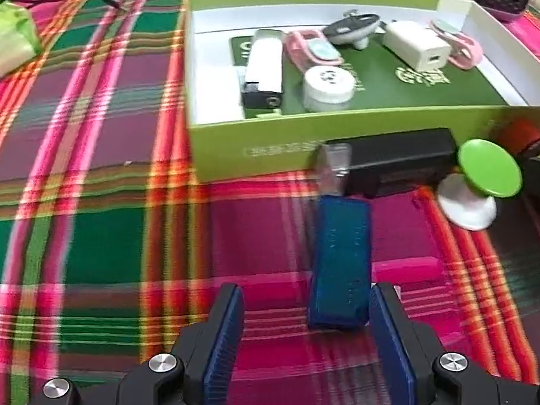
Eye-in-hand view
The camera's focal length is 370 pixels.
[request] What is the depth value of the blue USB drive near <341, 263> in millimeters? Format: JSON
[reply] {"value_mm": 135}
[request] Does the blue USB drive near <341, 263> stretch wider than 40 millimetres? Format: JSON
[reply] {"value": false}
